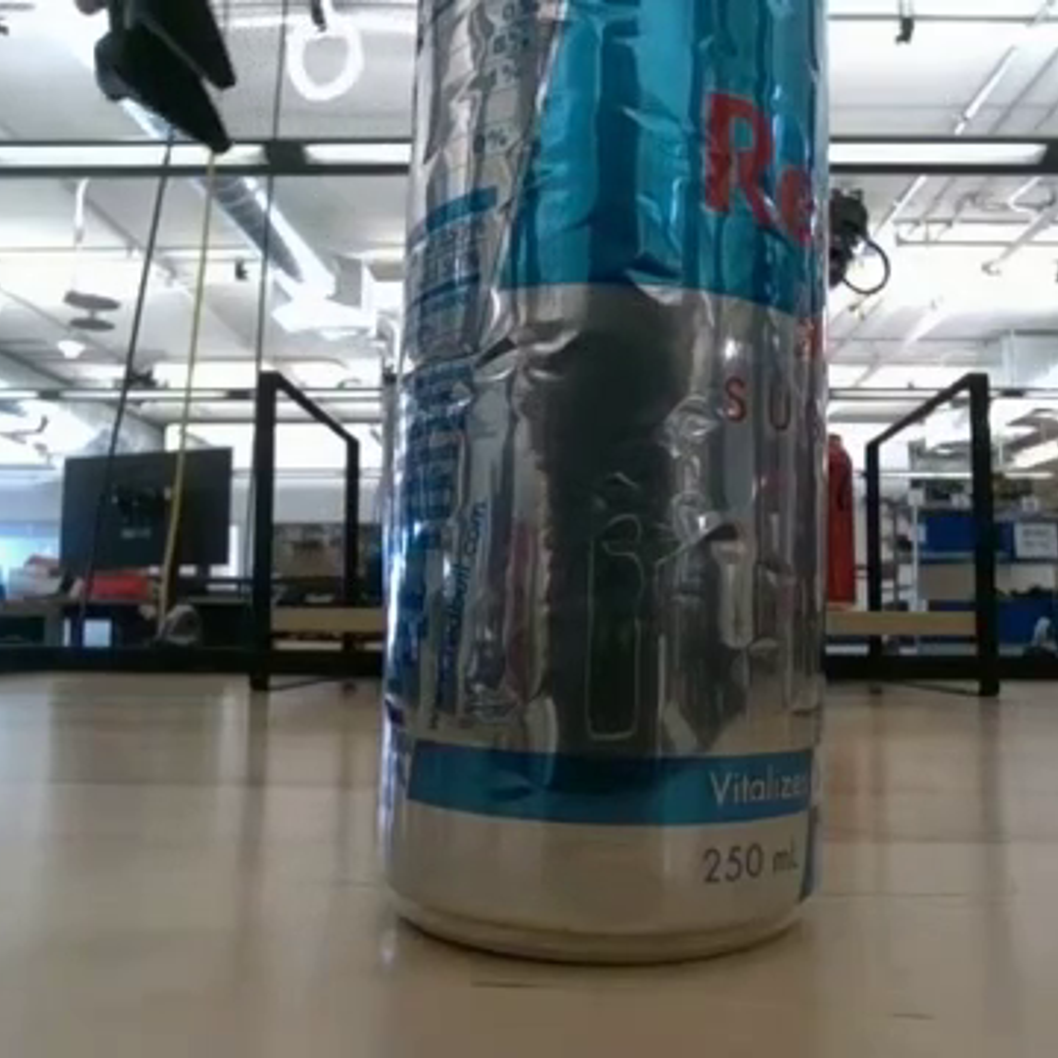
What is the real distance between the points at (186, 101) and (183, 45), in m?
0.078
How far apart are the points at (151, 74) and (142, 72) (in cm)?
0.5
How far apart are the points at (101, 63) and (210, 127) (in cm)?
7.6
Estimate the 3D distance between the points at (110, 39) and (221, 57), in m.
0.112
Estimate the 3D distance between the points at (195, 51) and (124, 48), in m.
0.102
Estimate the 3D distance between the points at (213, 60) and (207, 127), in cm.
7.1
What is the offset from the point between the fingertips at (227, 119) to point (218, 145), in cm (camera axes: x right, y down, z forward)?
-1.5, 0.3, 2.8
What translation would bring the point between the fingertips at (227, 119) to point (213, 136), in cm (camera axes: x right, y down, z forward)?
-1.8, -0.1, 2.7
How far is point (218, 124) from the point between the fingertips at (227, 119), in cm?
3.4
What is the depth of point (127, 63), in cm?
54.9
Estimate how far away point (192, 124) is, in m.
0.548
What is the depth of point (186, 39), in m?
0.478
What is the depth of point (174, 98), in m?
0.549
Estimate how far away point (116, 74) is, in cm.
54.4
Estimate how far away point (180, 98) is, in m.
0.550
